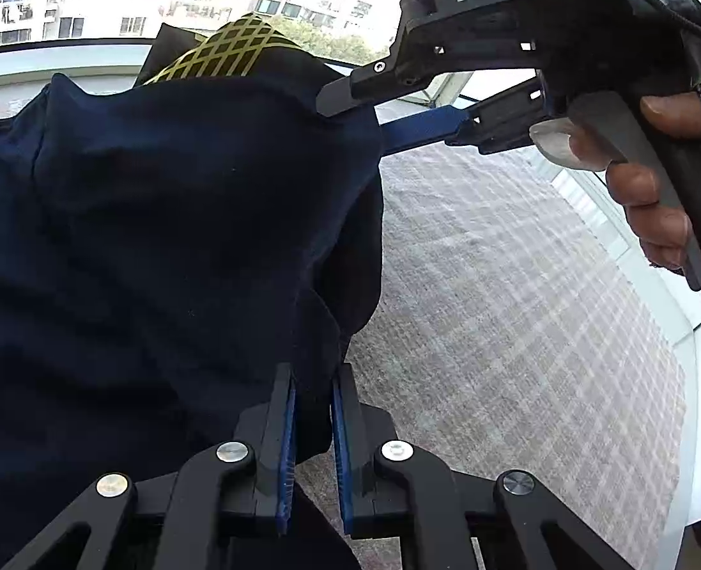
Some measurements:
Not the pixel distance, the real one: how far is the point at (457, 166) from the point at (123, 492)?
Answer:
500 mm.
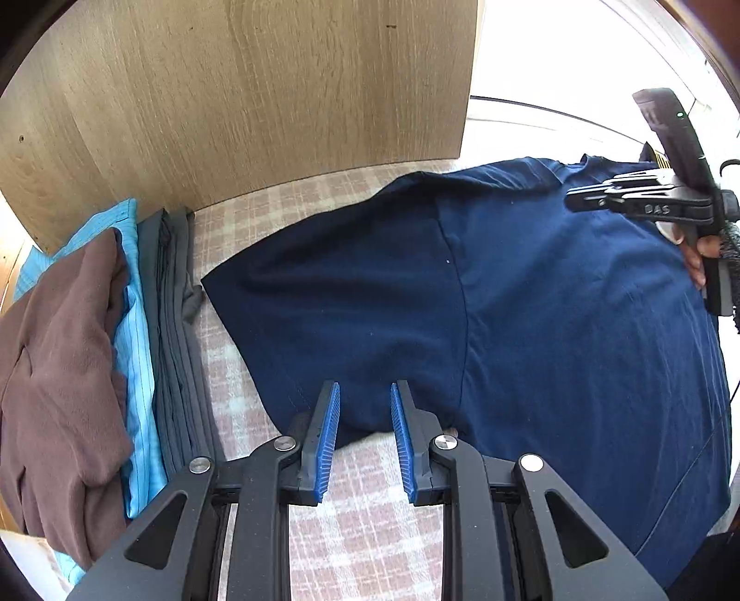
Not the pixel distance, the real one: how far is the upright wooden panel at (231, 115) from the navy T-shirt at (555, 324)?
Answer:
317 mm.
